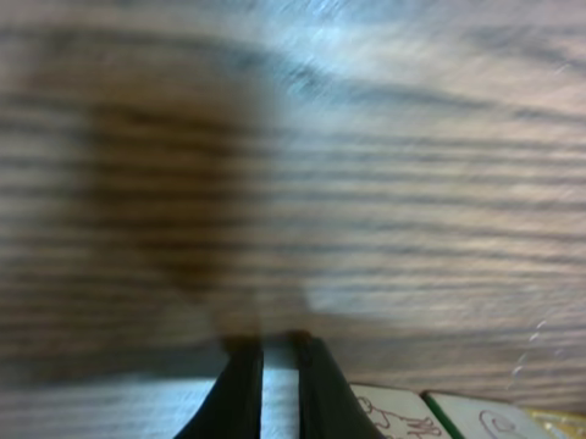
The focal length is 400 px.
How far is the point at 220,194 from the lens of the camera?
85mm

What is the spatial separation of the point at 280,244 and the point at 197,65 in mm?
42

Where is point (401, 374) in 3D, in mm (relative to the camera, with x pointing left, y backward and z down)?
(-29, -107, 42)

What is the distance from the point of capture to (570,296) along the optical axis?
11.2 cm

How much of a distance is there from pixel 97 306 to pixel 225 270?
2.9 cm

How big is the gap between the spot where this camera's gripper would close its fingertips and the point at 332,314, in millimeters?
19

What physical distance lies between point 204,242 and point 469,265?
0.218ft

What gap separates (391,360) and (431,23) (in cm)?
8.1

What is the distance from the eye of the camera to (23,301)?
8.2 cm

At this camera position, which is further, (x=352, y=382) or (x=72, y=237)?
(x=352, y=382)

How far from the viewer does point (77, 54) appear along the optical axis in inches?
2.86

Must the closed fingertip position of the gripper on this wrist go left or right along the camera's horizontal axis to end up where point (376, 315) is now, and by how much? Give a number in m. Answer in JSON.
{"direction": "right", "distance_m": 0.026}

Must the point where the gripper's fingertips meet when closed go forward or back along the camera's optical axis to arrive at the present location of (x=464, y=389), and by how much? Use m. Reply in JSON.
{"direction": "forward", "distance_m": 0.018}

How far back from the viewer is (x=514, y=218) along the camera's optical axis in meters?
0.102

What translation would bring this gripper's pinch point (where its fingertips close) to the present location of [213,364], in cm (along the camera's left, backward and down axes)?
(1.4, 0.0, 0.1)

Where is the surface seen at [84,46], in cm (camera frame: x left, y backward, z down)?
(3.9, -7.3, -3.3)

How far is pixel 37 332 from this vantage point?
0.277ft

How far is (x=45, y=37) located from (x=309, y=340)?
3.33 inches

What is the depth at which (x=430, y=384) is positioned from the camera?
11.0 cm

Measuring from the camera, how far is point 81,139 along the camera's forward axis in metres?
0.077

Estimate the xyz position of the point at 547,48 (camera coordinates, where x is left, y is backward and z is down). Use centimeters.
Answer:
(-5.8, -9.2, -3.9)

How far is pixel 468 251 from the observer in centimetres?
10.1

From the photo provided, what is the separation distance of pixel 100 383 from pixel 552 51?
5.10 inches

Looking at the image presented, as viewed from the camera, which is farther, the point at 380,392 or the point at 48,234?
the point at 380,392
